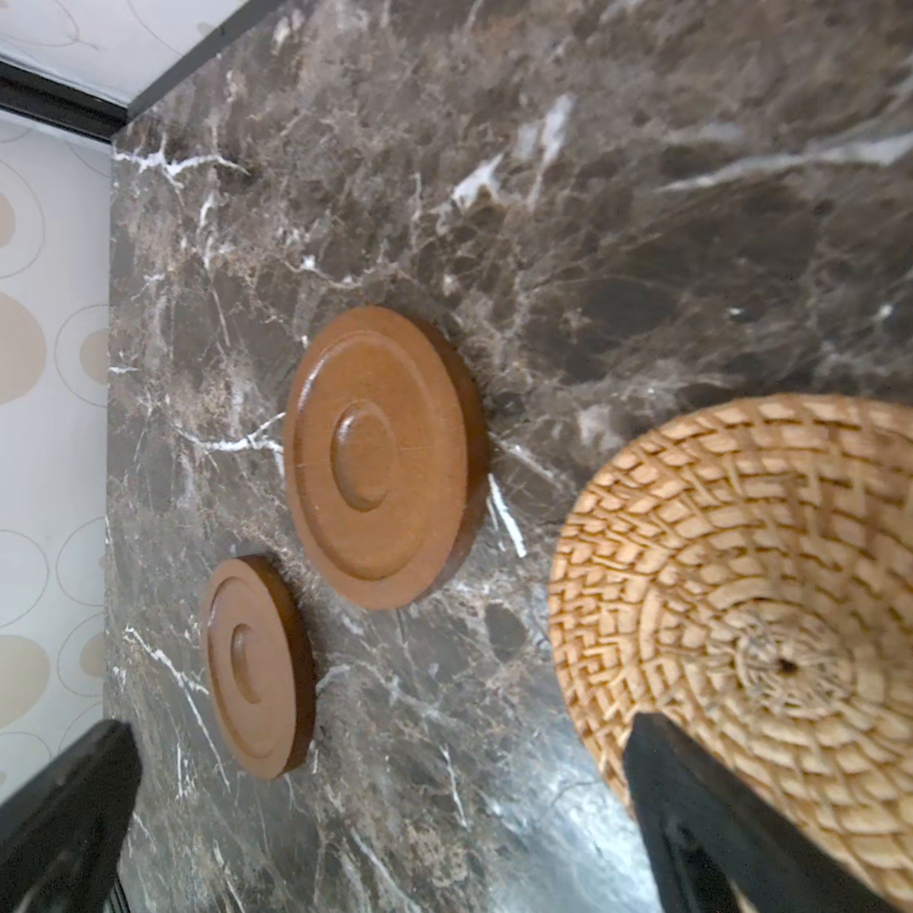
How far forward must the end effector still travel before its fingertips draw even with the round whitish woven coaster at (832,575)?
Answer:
1.6 centimeters
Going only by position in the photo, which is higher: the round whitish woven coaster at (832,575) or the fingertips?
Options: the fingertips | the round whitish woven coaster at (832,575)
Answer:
the round whitish woven coaster at (832,575)
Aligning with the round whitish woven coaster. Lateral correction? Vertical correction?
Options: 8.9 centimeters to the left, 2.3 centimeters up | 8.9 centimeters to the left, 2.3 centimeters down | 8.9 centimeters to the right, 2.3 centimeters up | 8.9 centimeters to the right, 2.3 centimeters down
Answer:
8.9 centimeters to the right, 2.3 centimeters up
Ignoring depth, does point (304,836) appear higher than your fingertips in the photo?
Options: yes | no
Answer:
no
